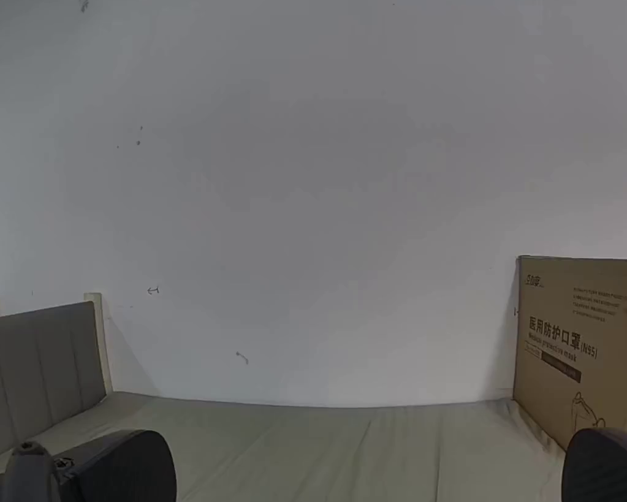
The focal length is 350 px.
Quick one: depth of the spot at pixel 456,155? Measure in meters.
About 1.035m from the camera.
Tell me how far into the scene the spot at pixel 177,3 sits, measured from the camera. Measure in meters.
1.207m or so.
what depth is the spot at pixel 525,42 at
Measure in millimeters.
Maybe 987mm.
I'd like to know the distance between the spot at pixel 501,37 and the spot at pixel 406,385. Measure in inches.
My estimate is 51.3in.
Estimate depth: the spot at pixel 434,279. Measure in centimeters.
About 104.4cm from the camera.
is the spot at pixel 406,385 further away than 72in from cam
No
